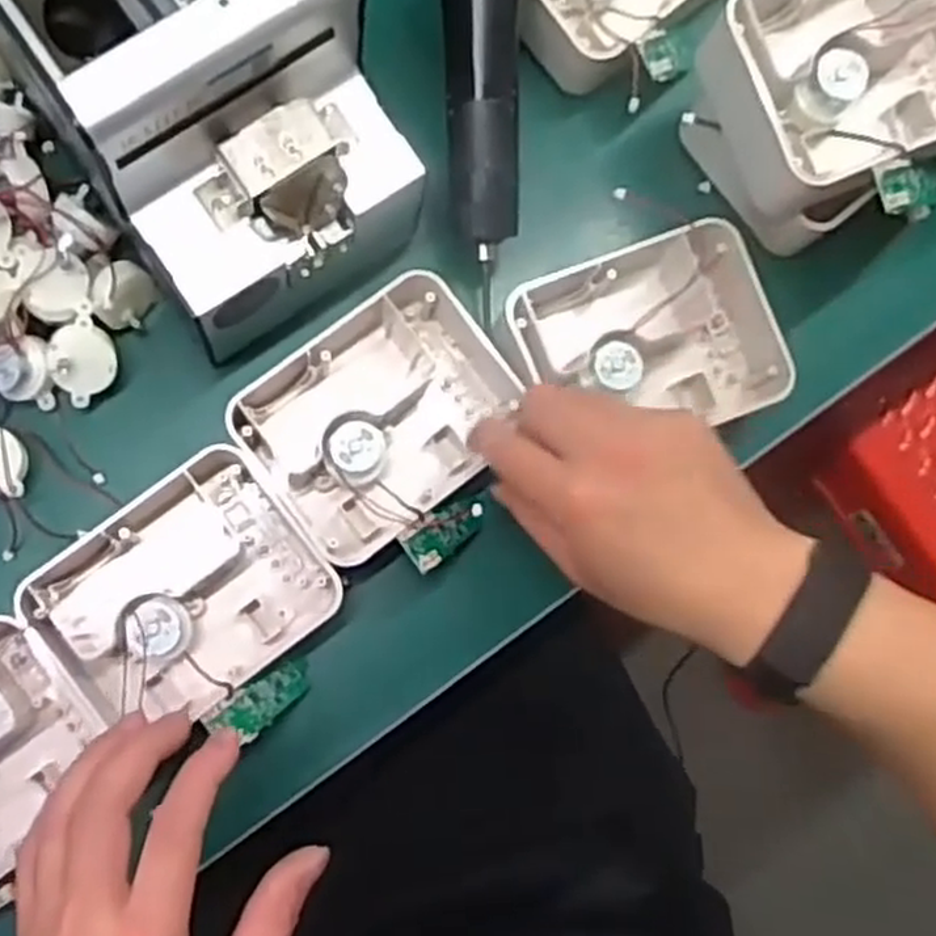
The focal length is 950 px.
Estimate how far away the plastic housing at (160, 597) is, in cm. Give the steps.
Endpoints: (72, 673), (286, 507)
Real size ≈ 13.1 cm
Size in the image = sqrt((286 - 72)^2 + (673 - 507)^2) = 271 px
Depth = focal length * real size / size in the image = 950 * 13.1 / 271 = 45.9 cm
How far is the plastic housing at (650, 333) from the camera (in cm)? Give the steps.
Endpoints: (527, 378), (765, 293)
Real size ≈ 12.9 cm
Size in the image = sqrt((765 - 527)^2 + (378 - 293)^2) = 253 px
Depth = focal length * real size / size in the image = 950 * 12.9 / 253 = 48.4 cm
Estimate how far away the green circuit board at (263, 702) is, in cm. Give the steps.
Endpoints: (228, 730), (305, 661)
Real size ≈ 4.9 cm
Size in the image = sqrt((305 - 228)^2 + (730 - 661)^2) = 103 px
Depth = focal length * real size / size in the image = 950 * 4.9 / 103 = 45.2 cm
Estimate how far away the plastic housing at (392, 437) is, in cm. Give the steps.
Endpoints: (281, 496), (487, 335)
Real size ≈ 13.1 cm
Size in the image = sqrt((487 - 281)^2 + (496 - 335)^2) = 261 px
Depth = focal length * real size / size in the image = 950 * 13.1 / 261 = 47.7 cm
